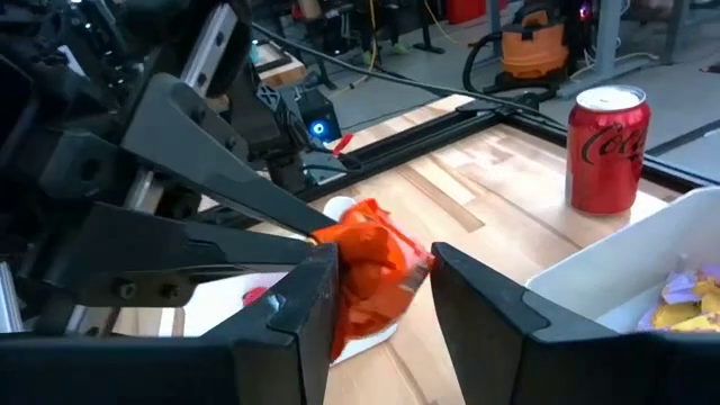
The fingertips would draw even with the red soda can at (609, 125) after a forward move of 23.5 centimetres.
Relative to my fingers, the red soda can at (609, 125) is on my right.
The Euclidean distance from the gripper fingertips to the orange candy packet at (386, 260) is 1.0 centimetres.
